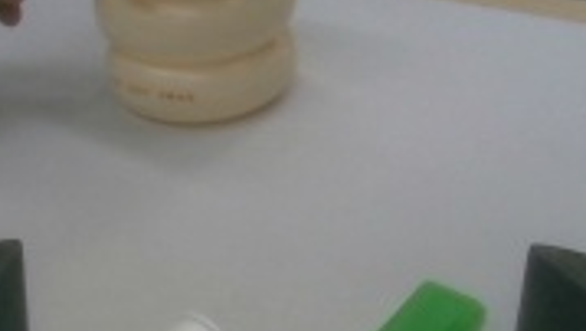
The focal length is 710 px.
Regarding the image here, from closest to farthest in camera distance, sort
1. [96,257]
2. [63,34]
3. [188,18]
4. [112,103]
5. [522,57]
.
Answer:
[96,257]
[188,18]
[112,103]
[522,57]
[63,34]

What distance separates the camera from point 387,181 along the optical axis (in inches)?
12.54

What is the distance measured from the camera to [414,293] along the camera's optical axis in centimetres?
24.1

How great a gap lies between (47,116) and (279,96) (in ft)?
0.412

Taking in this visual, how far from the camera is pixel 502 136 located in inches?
13.80

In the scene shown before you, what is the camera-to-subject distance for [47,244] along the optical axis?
0.930 ft

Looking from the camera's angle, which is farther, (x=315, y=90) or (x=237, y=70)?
(x=315, y=90)

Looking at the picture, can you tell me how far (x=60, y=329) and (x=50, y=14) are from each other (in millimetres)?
321

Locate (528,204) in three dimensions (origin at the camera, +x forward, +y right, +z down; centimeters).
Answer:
(30.3, 9.5, 1.7)

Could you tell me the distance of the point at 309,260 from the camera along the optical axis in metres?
0.275

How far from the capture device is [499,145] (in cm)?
34.3

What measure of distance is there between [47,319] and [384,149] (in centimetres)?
17.3

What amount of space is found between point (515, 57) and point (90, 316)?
28.5cm

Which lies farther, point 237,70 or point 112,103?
point 112,103

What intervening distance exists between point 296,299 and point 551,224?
0.355 ft

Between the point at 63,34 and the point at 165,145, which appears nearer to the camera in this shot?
the point at 165,145

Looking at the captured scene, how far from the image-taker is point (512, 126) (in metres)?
0.358

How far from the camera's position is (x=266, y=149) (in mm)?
344

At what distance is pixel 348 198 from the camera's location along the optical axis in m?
0.308

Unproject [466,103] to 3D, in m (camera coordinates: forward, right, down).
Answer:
(0.378, 0.086, -0.030)

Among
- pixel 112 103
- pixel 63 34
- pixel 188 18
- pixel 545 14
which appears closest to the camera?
pixel 188 18

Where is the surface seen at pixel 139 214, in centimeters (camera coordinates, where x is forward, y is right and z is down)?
(30.1, -6.6, 2.1)

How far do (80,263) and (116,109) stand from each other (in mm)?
129
